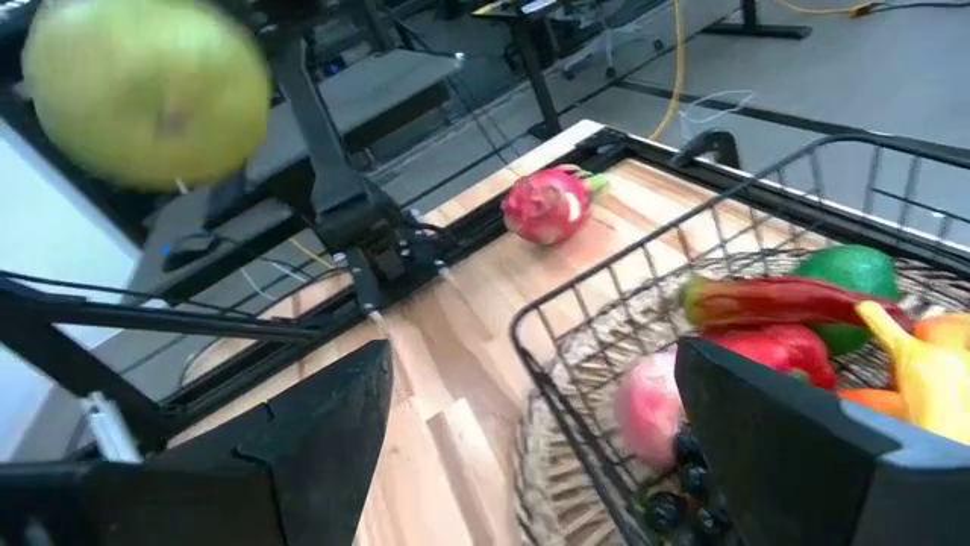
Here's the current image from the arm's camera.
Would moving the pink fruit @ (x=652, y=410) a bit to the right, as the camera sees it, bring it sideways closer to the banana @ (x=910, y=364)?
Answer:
Yes.
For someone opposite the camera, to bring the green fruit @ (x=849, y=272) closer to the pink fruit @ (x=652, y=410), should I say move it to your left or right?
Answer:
Right.
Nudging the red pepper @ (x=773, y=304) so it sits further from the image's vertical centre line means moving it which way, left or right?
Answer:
Right.
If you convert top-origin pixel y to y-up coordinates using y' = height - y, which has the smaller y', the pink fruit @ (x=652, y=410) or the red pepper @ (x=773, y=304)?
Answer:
The pink fruit.
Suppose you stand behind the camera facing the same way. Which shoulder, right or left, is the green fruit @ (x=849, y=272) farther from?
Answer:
Left.
